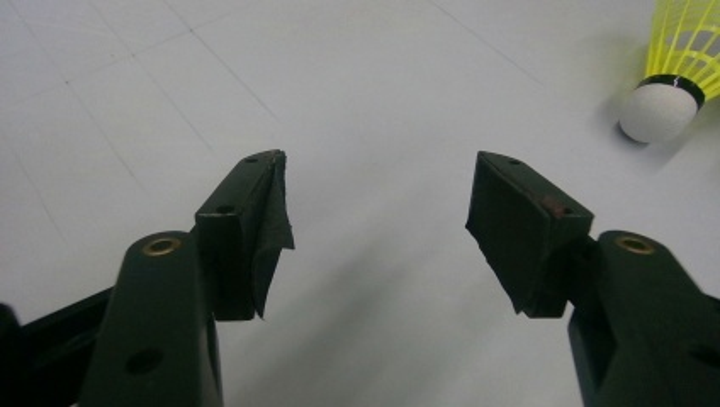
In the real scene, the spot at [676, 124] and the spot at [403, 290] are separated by 14.1 cm, point to point.
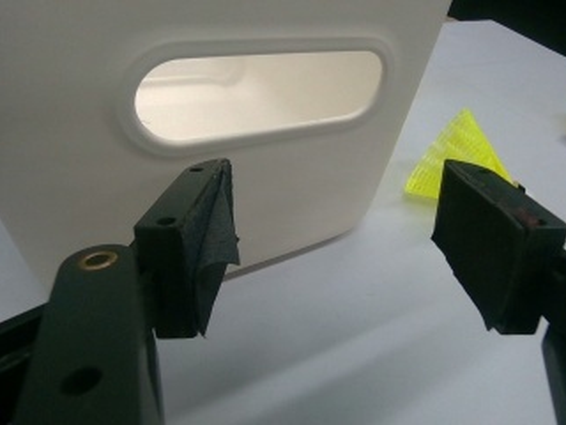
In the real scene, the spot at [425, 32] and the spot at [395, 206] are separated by 12.6 cm, point to point.
